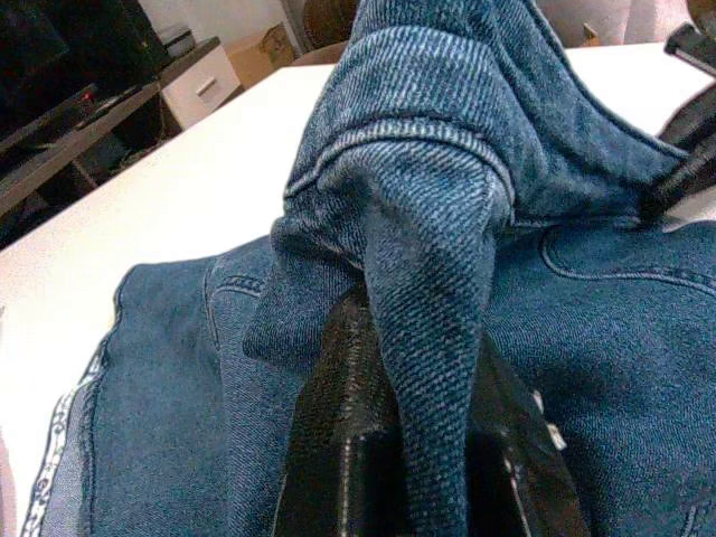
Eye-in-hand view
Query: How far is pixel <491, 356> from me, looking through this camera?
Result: Somewhere near 6.6 cm.
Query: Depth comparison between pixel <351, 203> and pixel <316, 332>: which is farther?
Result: Looks like pixel <316, 332>.
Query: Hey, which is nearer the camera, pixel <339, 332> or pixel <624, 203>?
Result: Going with pixel <339, 332>.
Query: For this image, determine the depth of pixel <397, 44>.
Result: 7.0 cm, roughly.
